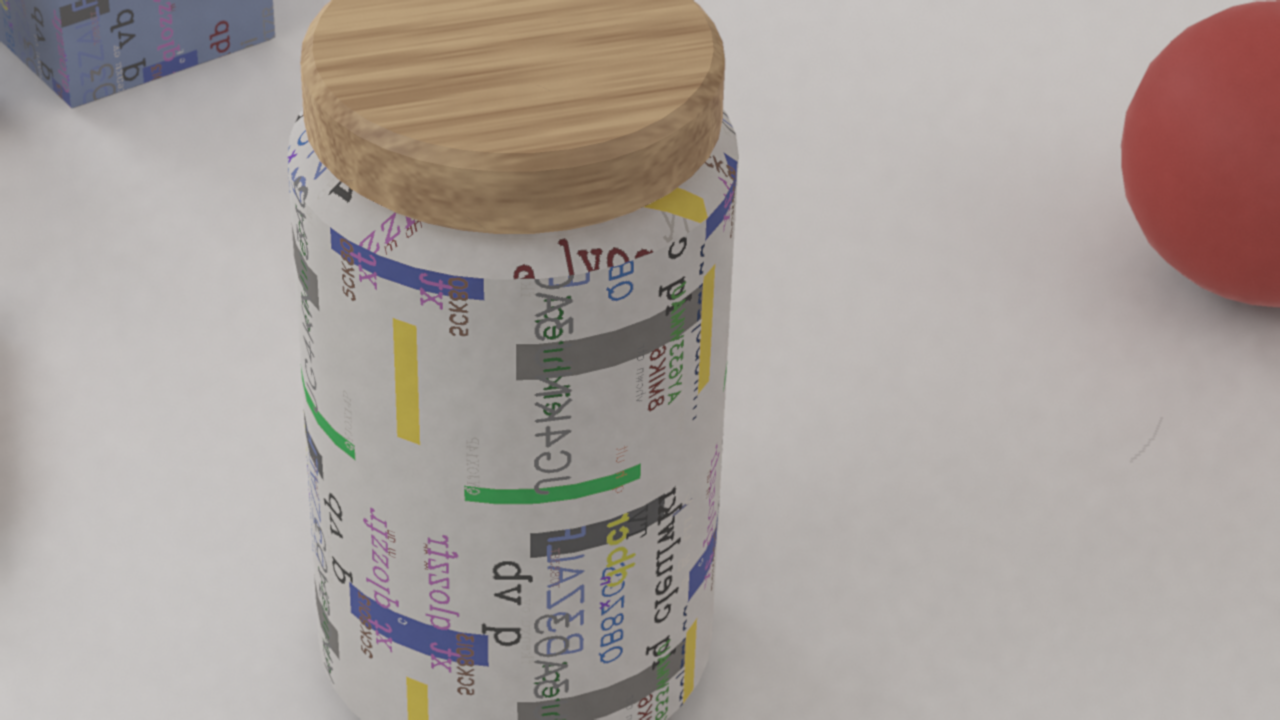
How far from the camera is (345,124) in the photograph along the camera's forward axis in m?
0.428

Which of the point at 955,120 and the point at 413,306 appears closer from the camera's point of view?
the point at 413,306

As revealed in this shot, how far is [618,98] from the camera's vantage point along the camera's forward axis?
43.3 cm

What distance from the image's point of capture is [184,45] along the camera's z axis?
680 mm

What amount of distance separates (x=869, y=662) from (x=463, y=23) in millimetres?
154

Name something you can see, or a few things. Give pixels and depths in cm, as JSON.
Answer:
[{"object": "jar", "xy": [513, 351], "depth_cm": 43.7}]

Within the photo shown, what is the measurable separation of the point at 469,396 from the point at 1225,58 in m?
0.221

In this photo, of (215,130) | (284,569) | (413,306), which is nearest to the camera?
(413,306)

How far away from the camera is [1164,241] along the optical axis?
603mm

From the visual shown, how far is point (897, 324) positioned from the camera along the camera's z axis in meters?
0.611

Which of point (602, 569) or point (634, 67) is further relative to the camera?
point (602, 569)

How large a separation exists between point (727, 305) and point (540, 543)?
5.1 centimetres

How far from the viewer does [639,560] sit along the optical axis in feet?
1.556

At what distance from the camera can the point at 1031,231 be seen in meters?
0.640

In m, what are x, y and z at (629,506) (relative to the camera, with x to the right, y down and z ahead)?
(-0.002, 0.024, 0.465)

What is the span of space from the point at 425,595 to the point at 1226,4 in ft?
1.113

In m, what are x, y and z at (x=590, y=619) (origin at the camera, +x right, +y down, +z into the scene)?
(-0.008, 0.044, 0.477)

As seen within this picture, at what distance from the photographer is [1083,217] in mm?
645
